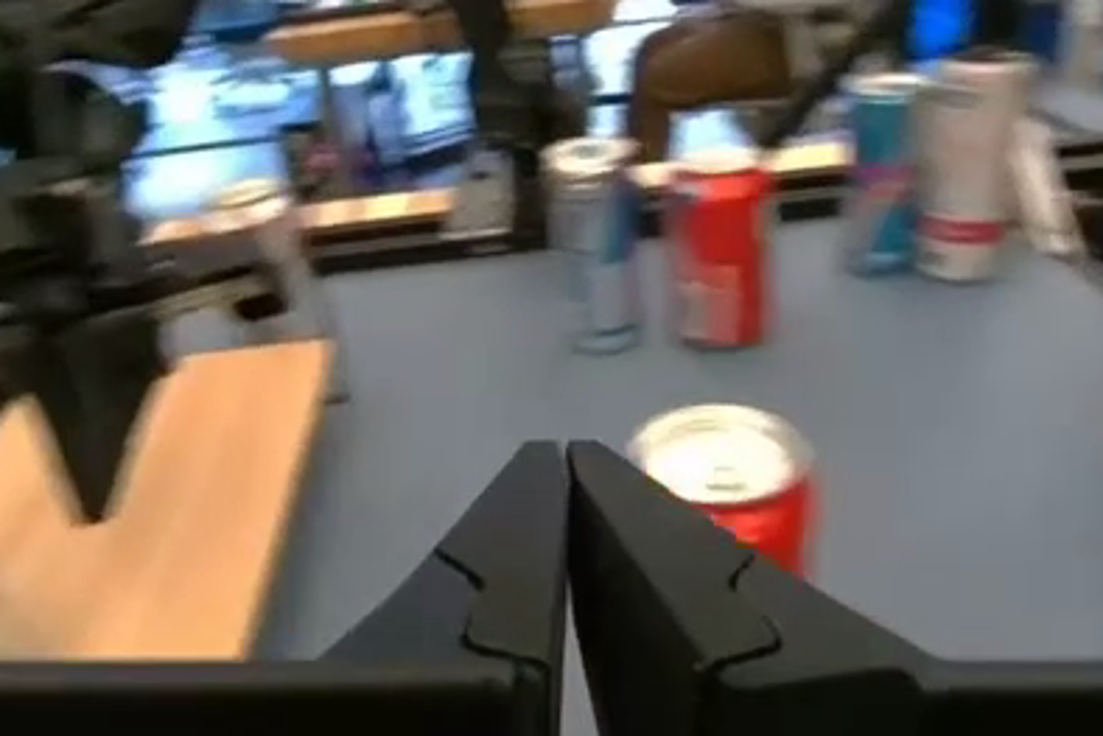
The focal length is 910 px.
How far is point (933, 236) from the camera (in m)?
0.629
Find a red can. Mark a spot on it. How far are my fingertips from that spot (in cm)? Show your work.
Where the fingertips would meet: pixel (560, 480), depth ≈ 11.0 cm
Red can: pixel (720, 477), depth ≈ 29.0 cm
Ahead = object depth − fingertip depth = 29.0 − 11.0 = 18.0 cm
Right of the fingertips ≈ 6.8 cm
Down from the fingertips ≈ 3.1 cm
Straight-line distance = √(ahead² + right² + down²) = √(18.0² + 6.8² + 3.1²) = 19.5 cm
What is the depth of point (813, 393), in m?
0.541
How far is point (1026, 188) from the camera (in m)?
0.680
